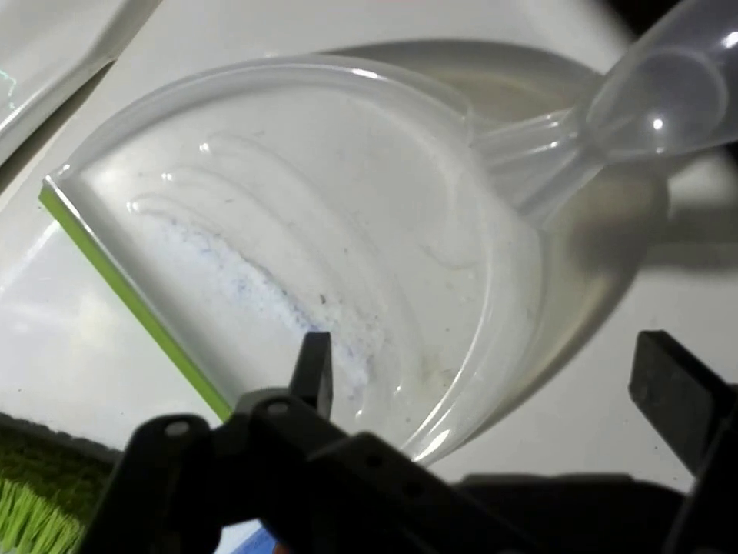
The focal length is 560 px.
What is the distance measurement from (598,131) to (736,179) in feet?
0.19

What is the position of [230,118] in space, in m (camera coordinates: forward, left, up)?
(0.239, 0.058, 0.067)

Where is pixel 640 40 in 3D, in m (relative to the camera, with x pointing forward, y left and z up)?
(0.194, -0.094, 0.082)

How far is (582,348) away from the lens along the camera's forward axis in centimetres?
24.4

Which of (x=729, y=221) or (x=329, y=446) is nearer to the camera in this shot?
(x=329, y=446)

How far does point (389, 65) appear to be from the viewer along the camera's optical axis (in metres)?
0.22

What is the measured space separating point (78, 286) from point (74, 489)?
0.10 meters

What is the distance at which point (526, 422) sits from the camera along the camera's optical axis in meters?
0.26

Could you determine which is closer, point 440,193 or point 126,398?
point 440,193

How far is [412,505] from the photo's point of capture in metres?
0.08

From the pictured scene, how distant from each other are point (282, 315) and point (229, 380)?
0.151ft

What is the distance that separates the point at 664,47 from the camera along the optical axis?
0.19 metres

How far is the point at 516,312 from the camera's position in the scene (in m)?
0.24

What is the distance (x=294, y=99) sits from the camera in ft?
0.76

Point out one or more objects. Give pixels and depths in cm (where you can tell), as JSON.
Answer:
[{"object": "pale bluish powder", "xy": [245, 281], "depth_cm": 26.1}, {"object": "clear dustpan", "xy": [346, 208]}]

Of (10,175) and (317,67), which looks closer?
(317,67)

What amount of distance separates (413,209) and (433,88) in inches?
1.94

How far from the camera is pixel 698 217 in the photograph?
220 millimetres
